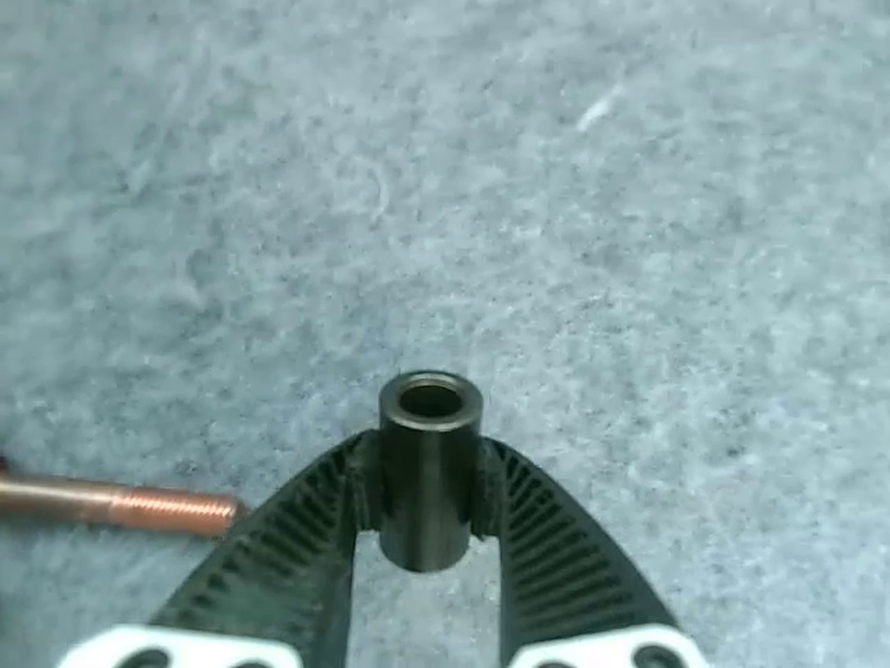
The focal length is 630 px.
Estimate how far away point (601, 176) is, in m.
0.149
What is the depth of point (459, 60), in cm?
15.2
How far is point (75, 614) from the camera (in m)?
0.160
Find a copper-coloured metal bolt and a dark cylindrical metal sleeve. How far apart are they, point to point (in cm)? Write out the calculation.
Copper-coloured metal bolt: pixel (153, 508), depth ≈ 15.3 cm
Dark cylindrical metal sleeve: pixel (422, 539), depth ≈ 11.7 cm
Gap across the image ≈ 6.7 cm
Depth gap = 15.3 − 11.7 = 3.6 cm
Straight-line distance = √(gap across the image² + depth gap²) = √(6.7² + 3.6²) = 7.6 cm
